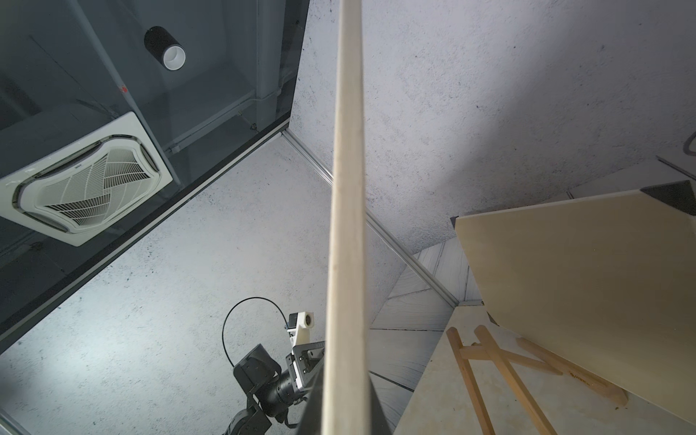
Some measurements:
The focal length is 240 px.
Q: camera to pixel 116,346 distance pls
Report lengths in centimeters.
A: About 69.0cm
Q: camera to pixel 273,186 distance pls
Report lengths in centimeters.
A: About 90.1cm
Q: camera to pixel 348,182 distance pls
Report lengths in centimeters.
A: About 7.7cm
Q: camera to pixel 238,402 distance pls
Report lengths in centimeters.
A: About 72.4cm
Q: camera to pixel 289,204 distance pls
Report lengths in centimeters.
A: About 90.0cm
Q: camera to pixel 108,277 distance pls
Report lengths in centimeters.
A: About 72.2cm
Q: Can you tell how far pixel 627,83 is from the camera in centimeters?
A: About 36.2cm
